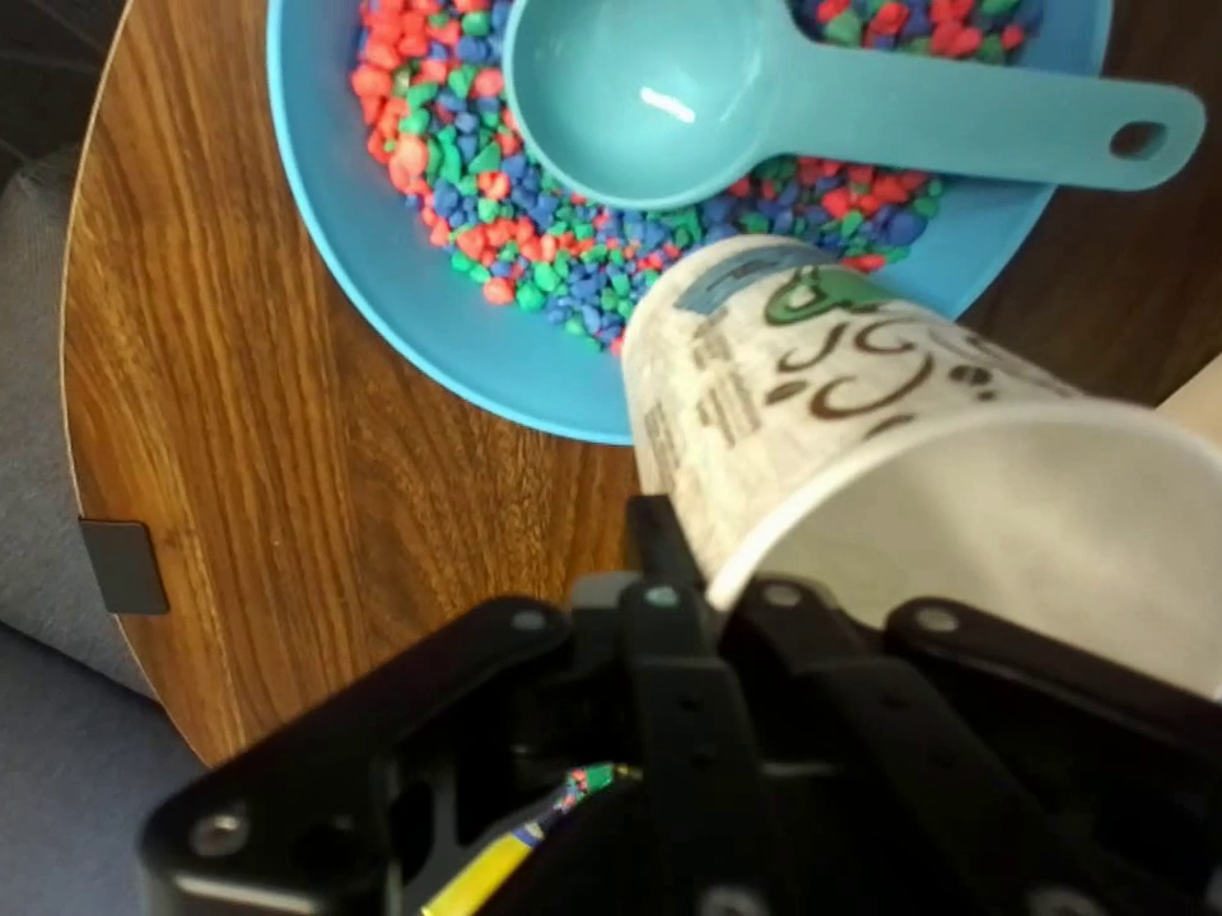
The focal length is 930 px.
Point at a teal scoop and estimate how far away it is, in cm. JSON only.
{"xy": [668, 90], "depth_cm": 21.8}
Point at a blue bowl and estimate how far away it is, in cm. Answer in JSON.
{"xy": [486, 351], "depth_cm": 25.6}
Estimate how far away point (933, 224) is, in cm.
23.3
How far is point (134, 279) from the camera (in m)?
0.306
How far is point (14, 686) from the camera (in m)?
1.334
